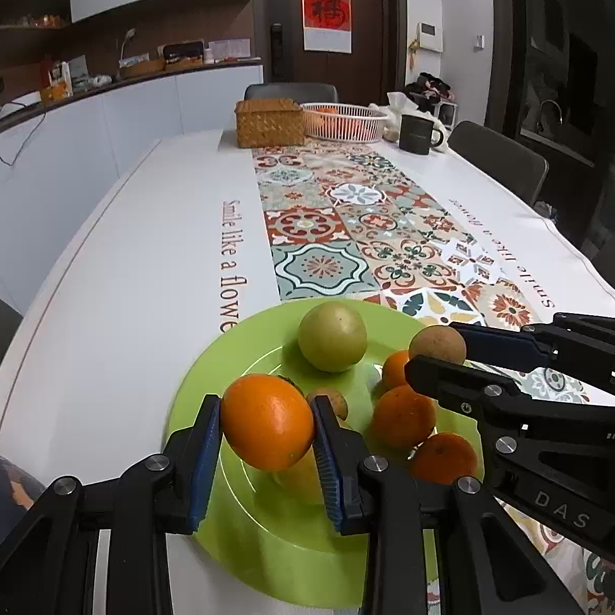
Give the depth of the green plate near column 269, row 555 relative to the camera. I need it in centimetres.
Roughly 13.4 cm.
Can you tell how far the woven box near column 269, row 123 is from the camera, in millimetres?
Its depth is about 619 mm.
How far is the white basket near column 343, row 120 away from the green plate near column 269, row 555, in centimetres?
Roughly 81.4 cm.
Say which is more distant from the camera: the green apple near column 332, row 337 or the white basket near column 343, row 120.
That would be the white basket.
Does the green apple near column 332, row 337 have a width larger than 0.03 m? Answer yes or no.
yes
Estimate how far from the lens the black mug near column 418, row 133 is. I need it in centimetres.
It's roughly 61.5 cm from the lens.
